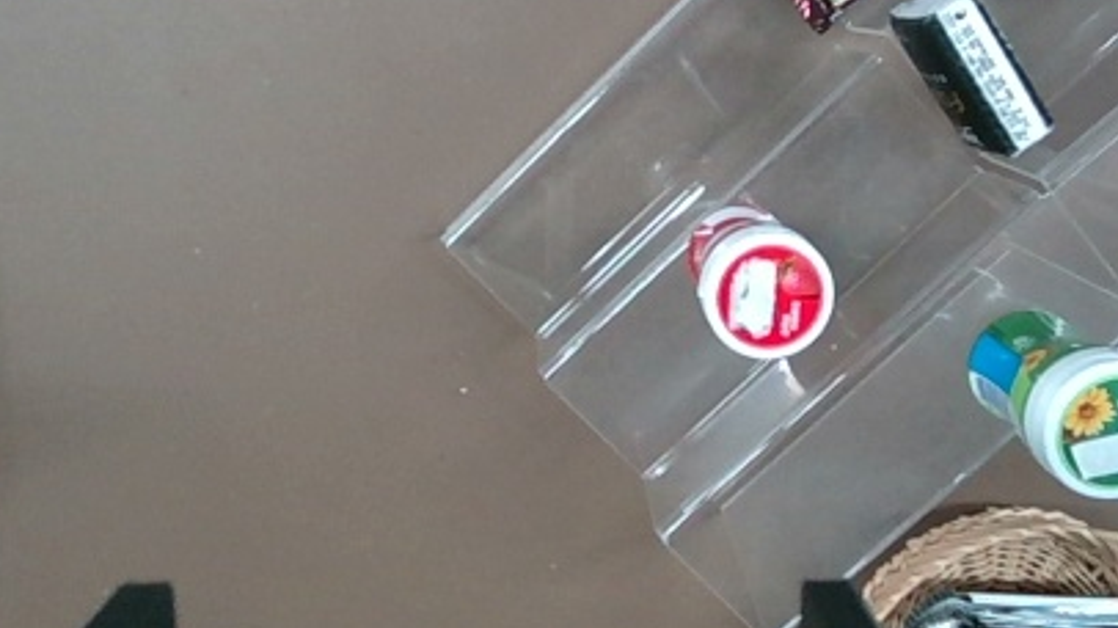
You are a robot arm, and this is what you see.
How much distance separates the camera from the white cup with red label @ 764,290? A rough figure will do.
Roughly 41 cm.

